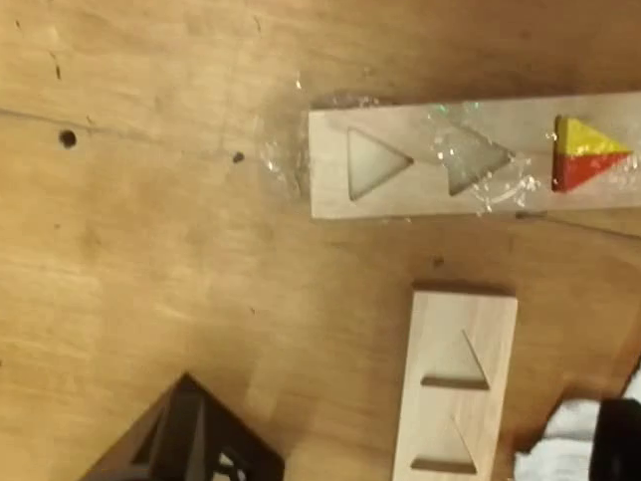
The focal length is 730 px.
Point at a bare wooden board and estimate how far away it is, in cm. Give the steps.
Position in the image: (462, 324)
Opposite edges: (398, 432), (495, 444)
Size in the image = √((495 − 398)² + (444 − 432)²) = 98 px
True size ≈ 5.2 cm
Depth = focal length × true size / size in the image = 730 × 5.2 / 98 = 38.7 cm
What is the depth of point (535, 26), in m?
0.35
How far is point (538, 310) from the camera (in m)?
0.38
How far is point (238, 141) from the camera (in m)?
0.37
